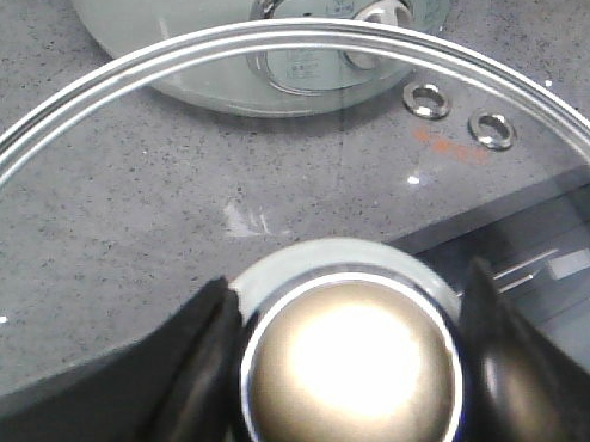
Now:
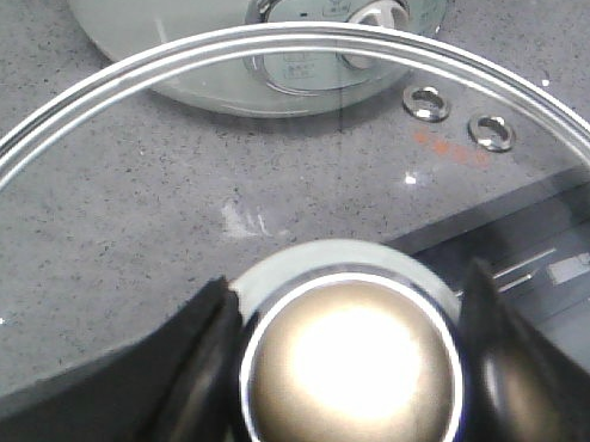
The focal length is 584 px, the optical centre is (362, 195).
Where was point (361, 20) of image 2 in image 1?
[364, 19]
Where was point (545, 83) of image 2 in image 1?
[548, 83]
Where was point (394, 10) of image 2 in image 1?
[398, 10]
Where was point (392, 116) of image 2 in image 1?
[394, 115]
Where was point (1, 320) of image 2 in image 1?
[5, 319]
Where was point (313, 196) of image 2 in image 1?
[316, 196]
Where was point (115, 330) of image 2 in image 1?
[118, 329]
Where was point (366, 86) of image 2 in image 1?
[368, 86]
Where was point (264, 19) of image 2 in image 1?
[267, 17]
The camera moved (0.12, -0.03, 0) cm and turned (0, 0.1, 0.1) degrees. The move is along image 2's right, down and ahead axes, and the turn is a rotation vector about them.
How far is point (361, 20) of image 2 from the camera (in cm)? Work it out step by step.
Same point in image 1: (364, 19)
Lens distortion: small
Without the rotation = (364, 19) rotated by (0, -0.1, -0.1) degrees = (363, 19)
Shift in x = 363 - 361 = 2 px, too small to triangulate
Estimated depth ≈ 29.0 cm
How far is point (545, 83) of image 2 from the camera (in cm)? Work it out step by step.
Same point in image 1: (548, 83)
Lens distortion: small
Without the rotation = (548, 83) rotated by (0, -0.1, -0.1) degrees = (547, 83)
Shift in x = 547 - 545 = 2 px, too small to triangulate
Estimated depth ≈ 42.4 cm
